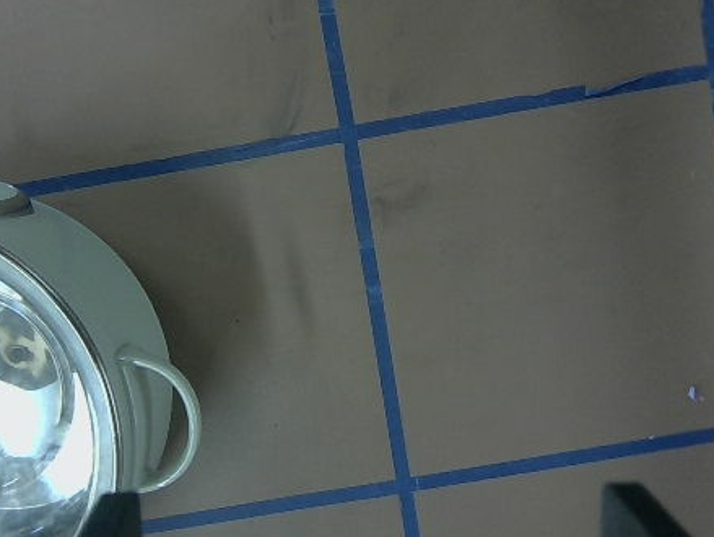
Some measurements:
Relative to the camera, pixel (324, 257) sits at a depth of 487 millimetres.
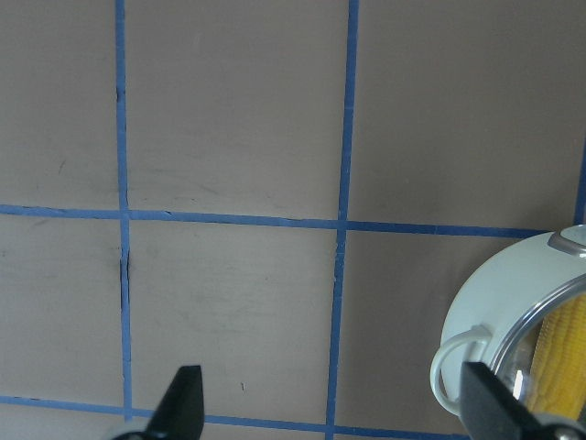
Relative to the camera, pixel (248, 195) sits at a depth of 453 millimetres.
